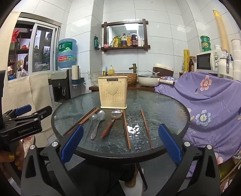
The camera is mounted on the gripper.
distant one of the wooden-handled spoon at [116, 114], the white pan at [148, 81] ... white pan
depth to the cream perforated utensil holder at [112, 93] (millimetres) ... 444
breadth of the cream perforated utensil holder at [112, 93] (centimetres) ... 13.4
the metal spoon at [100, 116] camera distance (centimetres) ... 35.8
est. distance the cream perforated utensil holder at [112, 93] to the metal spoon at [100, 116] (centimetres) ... 13.3
